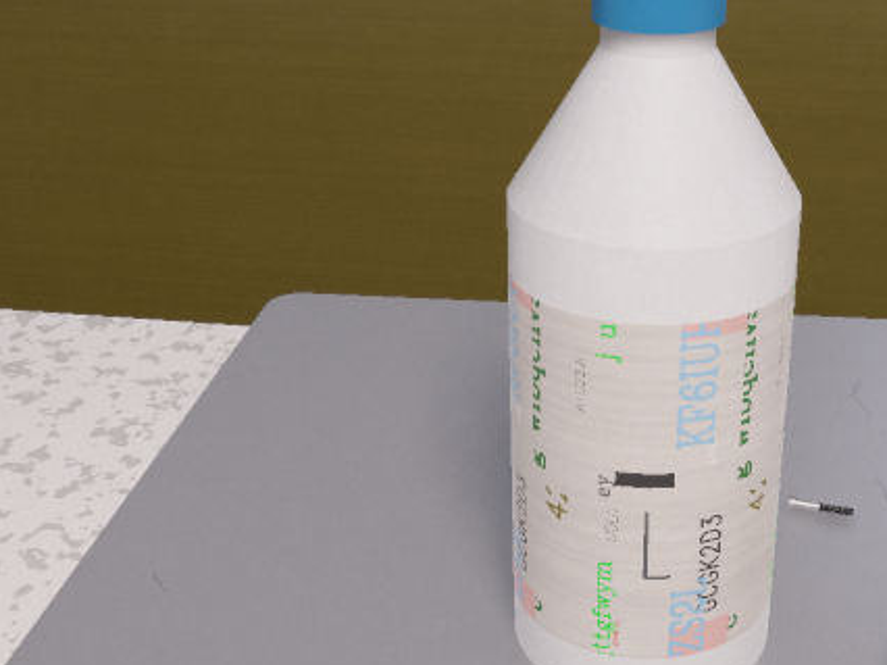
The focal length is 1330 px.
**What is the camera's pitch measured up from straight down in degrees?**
Roughly 64°.

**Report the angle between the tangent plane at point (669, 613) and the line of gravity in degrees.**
Roughly 0°.

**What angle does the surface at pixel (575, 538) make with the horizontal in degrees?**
Roughly 90°.

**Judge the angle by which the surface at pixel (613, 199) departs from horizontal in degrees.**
Roughly 59°.

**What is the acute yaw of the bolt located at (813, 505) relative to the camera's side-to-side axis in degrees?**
Roughly 21°.

